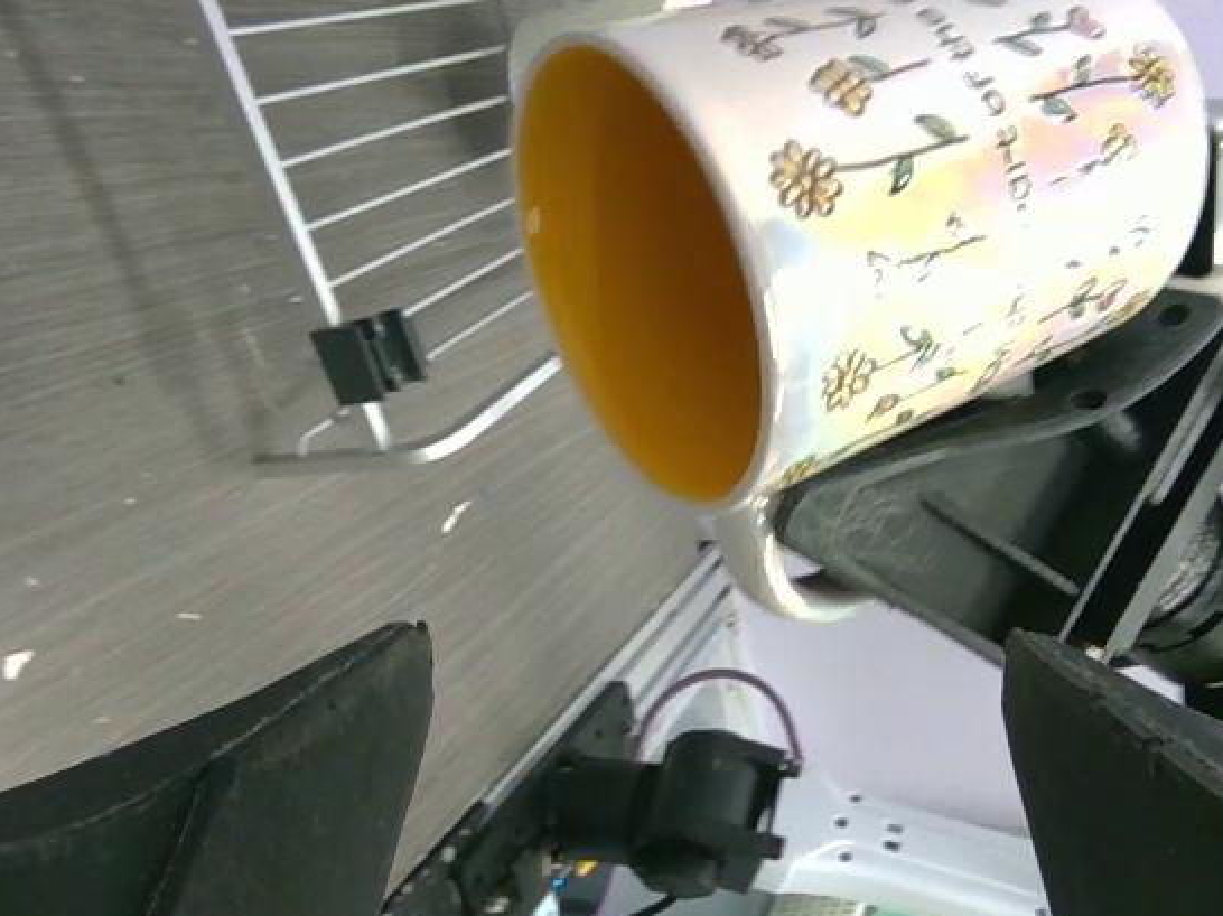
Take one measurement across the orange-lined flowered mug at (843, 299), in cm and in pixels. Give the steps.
Physical size ~ 12.7 cm
Edge pixels: (555, 341), (1183, 250)
Size in the image = sqrt((1183 - 555)**2 + (341 - 250)**2) = 635 px
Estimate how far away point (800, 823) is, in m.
0.533
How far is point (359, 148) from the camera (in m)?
0.463
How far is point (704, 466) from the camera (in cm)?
18.7
